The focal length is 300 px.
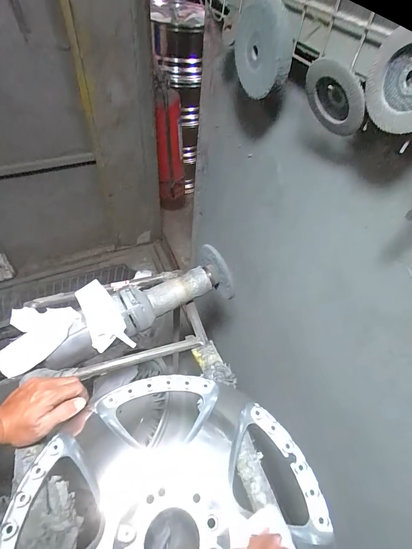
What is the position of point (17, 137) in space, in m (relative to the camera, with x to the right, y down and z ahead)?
(-0.794, -0.577, 1.279)

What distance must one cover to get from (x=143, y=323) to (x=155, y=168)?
1.052m

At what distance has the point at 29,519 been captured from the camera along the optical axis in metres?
0.407

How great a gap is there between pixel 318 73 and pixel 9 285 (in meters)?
1.530

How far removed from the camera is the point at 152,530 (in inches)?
28.46

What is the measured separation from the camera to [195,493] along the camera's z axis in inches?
17.39

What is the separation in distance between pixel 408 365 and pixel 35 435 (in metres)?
0.556

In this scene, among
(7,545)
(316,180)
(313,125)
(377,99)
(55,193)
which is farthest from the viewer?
(55,193)

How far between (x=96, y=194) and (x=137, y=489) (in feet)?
4.230

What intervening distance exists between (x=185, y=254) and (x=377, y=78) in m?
1.299

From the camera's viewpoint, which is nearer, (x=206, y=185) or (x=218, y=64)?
(x=218, y=64)

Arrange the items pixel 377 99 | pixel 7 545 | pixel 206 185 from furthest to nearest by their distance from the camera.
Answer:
pixel 206 185
pixel 7 545
pixel 377 99

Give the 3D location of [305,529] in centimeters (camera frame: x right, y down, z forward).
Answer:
(13.5, 34.5, 41.1)

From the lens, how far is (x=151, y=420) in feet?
2.741

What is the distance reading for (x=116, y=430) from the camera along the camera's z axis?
0.467m

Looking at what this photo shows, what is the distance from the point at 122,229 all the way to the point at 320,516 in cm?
140.6

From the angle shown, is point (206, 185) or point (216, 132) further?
point (206, 185)

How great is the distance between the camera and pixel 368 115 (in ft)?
1.167

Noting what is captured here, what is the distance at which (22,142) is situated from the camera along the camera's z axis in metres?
1.296

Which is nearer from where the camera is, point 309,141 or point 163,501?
point 163,501

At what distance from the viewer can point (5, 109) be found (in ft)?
3.851

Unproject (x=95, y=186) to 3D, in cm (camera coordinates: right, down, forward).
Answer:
(-51.1, -40.8, 140.6)

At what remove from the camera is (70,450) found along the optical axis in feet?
1.485
